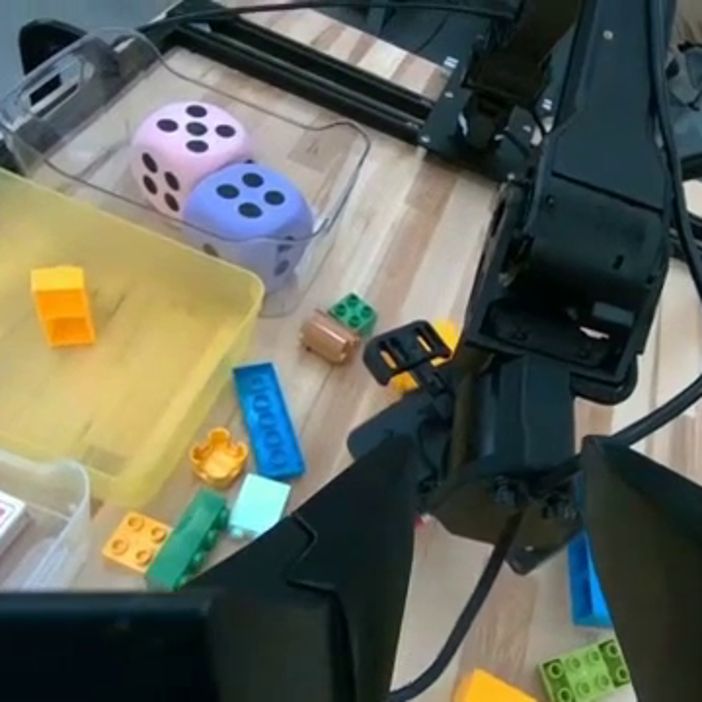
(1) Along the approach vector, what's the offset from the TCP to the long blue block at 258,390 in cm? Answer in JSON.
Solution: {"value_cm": 35.5}
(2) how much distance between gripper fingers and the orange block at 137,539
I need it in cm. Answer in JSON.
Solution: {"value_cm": 36.8}
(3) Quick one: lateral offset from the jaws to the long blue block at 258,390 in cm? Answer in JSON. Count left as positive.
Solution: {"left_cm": 15.7}
